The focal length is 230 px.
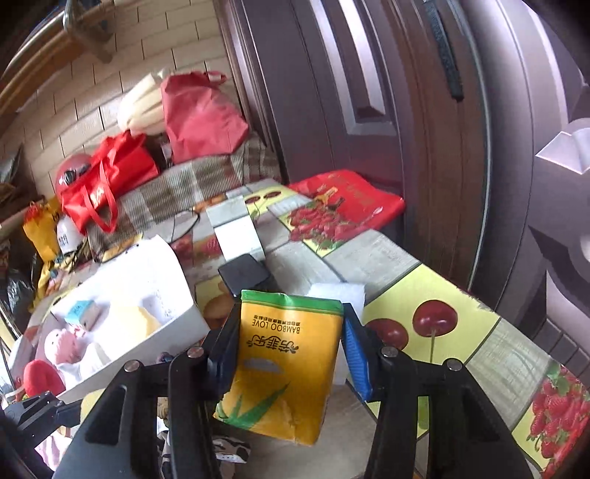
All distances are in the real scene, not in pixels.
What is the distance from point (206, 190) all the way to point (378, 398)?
2.274 feet

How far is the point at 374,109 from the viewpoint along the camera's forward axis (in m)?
0.462

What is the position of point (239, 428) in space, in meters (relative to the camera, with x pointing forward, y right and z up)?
(0.119, -0.037, -0.124)

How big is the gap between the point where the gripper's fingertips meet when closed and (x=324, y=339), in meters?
0.038

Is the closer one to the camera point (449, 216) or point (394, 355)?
point (394, 355)

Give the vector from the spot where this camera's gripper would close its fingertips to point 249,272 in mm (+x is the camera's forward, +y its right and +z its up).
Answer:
(91, -43, 15)

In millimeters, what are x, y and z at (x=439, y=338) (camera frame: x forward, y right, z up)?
(133, 109, -66)

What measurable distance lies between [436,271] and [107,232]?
90.1 cm

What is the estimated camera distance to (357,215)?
0.544 m

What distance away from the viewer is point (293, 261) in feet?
0.895

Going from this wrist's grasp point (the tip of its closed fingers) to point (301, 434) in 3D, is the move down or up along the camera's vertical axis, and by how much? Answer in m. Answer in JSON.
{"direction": "down", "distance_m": 0.044}

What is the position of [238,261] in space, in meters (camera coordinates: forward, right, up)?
(0.242, -0.058, -0.012)

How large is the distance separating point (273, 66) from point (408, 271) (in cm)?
70.6

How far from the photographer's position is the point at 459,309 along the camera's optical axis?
0.473 feet

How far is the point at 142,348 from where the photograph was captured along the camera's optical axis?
6.19 inches

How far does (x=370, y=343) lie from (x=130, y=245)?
0.615 metres

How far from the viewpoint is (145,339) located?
0.518 feet

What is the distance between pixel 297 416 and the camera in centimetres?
8.0

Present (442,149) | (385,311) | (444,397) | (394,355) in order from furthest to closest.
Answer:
(442,149) > (385,311) > (394,355) > (444,397)

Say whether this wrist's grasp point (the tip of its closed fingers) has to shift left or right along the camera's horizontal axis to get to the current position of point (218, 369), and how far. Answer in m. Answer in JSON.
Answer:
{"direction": "left", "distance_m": 0.027}

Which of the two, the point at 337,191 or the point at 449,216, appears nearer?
the point at 449,216

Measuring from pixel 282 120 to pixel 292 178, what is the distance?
199mm

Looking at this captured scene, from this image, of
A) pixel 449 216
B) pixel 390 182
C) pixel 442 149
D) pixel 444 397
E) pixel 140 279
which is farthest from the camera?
pixel 390 182

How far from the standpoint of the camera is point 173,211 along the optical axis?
650 mm

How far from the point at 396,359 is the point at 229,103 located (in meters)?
0.755

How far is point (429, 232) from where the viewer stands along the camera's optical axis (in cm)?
31.7

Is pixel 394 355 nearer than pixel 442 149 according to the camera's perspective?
Yes
